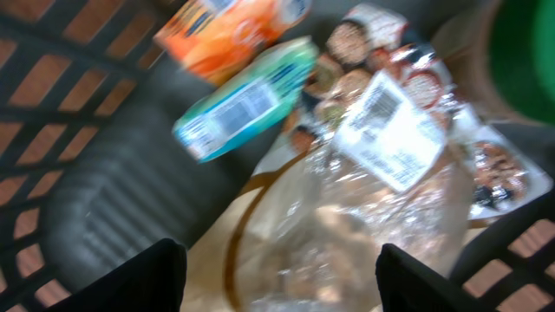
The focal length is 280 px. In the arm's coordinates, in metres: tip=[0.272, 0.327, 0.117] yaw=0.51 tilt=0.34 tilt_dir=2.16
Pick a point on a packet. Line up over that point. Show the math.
Packet: pixel (251, 103)
Where the gripper would land: (278, 218)
Offset right in the image ~ -0.013 m
Offset up in the image ~ 0.053 m
Image right, in the arm's axes = (cos(yaw), sin(yaw)) = (cos(0.51), sin(0.51)) = (0.873, 0.488)
Image up, in the arm's axes = (-sin(yaw), cos(yaw)) = (-0.488, 0.873)
Move = offset right * image right + offset up * image up = -0.013 * (0.873, 0.488) + 0.053 * (-0.488, 0.873) = (-0.037, 0.040) m
New position = tip + move = (0.272, 0.327) + (-0.037, 0.040) = (0.235, 0.367) m
Distance to move = sqrt((-0.037)**2 + 0.040**2) = 0.054 m
Lined up to begin with (within 0.02 m)? 0.054 >= 0.02, so no
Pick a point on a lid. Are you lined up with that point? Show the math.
Lid: pixel (523, 33)
Where the gripper would land: (278, 218)
Offset right in the image ~ 0.089 m
Offset up in the image ~ 0.077 m
Image right, in the arm's axes = (cos(yaw), sin(yaw)) = (cos(0.51), sin(0.51)) = (0.873, 0.488)
Image up, in the arm's axes = (-sin(yaw), cos(yaw)) = (-0.488, 0.873)
Move = offset right * image right + offset up * image up = 0.089 * (0.873, 0.488) + 0.077 * (-0.488, 0.873) = (0.040, 0.111) m
New position = tip + move = (0.272, 0.327) + (0.040, 0.111) = (0.312, 0.438) m
Distance to move = sqrt(0.040**2 + 0.111**2) = 0.118 m
Lined up (within 0.02 m)? 0.118 >= 0.02, so no
